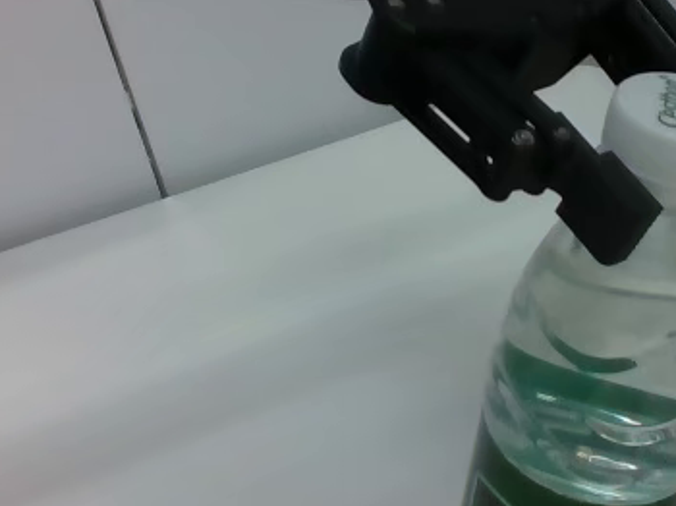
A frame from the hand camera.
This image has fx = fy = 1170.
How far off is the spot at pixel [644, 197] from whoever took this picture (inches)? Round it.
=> 10 inches.
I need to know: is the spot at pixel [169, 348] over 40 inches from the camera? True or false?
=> False.
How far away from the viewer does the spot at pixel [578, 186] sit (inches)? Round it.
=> 10 inches.
